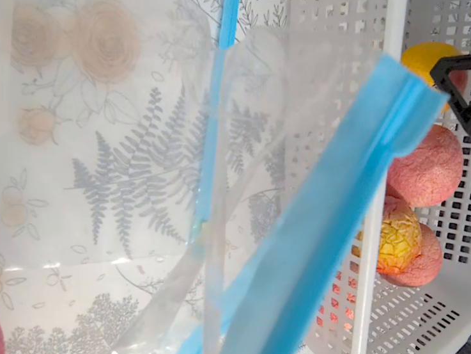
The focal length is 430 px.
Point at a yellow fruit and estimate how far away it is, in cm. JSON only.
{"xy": [402, 228], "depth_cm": 37.0}
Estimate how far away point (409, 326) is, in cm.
39.7
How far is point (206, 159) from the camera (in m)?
0.294
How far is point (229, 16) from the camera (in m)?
0.280
